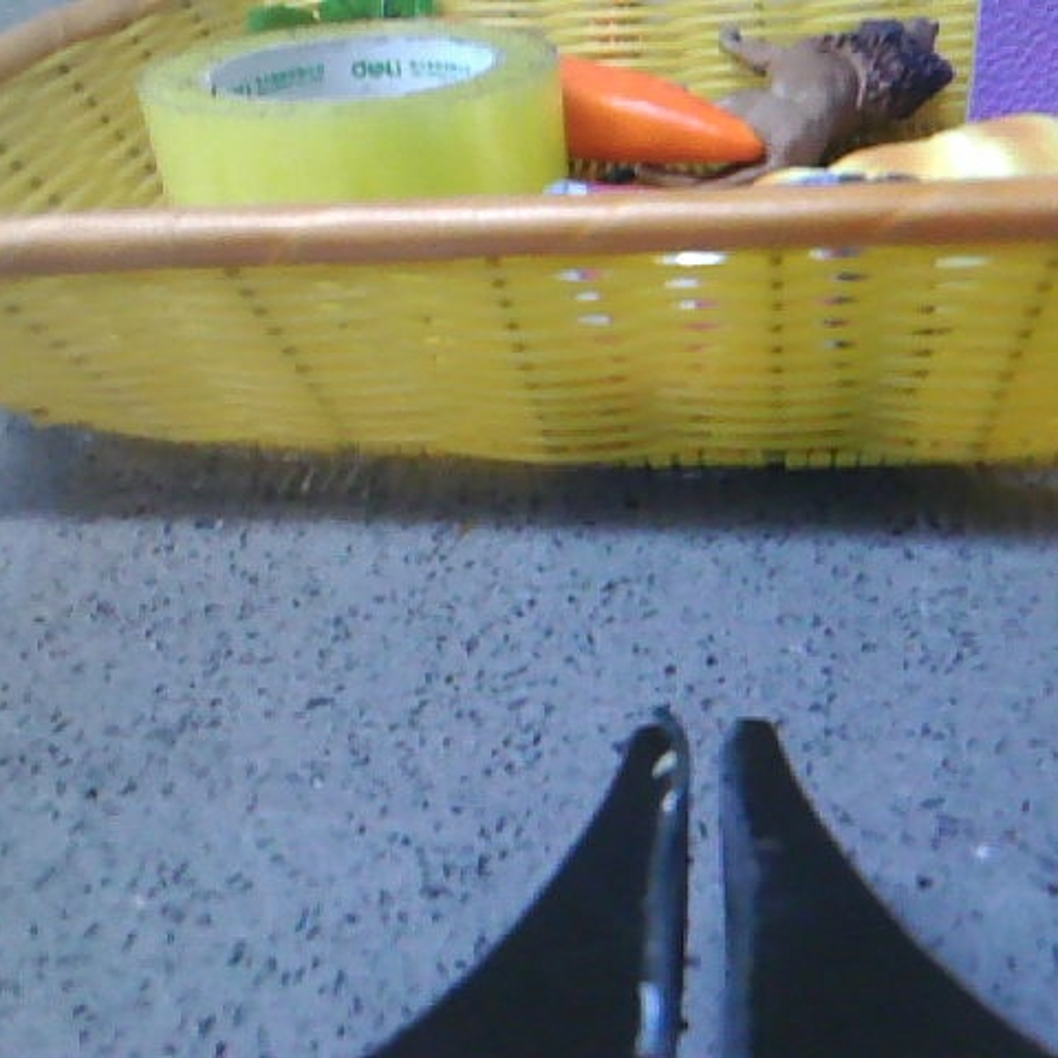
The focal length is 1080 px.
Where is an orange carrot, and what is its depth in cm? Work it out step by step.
Location: (627, 115)
Endpoints: (652, 162), (667, 79)
Size in the image = sqrt((667 - 652)^2 + (162 - 79)^2) = 84 px
Actual size ≈ 2.6 cm
Depth = focal length * actual size / size in the image = 1080 * 2.6 / 84 = 33.4 cm
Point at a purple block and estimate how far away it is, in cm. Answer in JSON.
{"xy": [1052, 56], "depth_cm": 30.8}
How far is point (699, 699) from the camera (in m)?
0.185
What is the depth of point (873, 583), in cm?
20.7
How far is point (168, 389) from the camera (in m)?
0.219
